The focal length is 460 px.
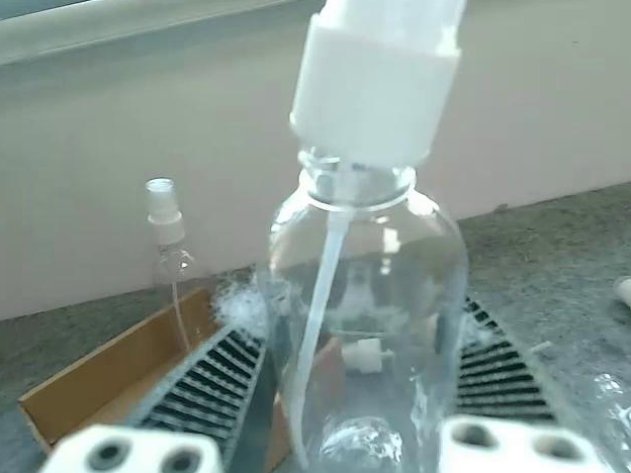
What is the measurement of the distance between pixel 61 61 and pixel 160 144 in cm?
10.2

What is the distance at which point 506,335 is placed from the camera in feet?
0.328

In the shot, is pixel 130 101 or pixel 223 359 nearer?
pixel 223 359

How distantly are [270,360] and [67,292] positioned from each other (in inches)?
17.55

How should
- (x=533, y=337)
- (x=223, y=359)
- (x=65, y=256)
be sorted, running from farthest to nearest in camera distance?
(x=65, y=256) → (x=533, y=337) → (x=223, y=359)

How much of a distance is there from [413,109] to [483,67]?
1.312 ft

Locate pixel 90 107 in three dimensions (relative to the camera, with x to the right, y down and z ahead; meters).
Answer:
(-0.199, -0.114, 0.403)

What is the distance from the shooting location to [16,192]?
430 millimetres

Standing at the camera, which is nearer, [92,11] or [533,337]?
[533,337]

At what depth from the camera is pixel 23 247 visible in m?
0.454

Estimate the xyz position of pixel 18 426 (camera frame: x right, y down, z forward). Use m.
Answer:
(-0.217, 0.138, 0.332)

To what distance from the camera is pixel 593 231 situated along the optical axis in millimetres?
413

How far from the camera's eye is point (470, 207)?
482 mm

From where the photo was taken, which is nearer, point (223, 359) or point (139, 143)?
point (223, 359)

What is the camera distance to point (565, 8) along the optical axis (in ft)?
1.335

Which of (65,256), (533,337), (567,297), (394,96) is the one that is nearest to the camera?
(394,96)

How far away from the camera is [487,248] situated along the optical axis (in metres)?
0.423

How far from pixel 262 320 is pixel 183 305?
23.9 centimetres

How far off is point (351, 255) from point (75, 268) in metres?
0.458

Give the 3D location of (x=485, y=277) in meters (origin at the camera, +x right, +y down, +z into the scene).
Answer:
(0.142, 0.034, 0.382)

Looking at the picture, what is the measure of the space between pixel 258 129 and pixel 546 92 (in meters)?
0.277

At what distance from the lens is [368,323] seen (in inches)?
3.67

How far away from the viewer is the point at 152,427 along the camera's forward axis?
8.4 cm
